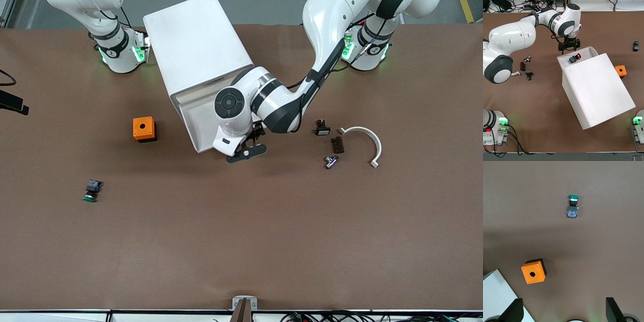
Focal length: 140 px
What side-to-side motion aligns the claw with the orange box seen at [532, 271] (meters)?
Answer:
left by 0.147
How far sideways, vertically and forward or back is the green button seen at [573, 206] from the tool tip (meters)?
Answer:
right by 0.013 / up by 0.173 / forward by 0.375
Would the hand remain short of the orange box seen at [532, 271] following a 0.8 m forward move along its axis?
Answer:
no
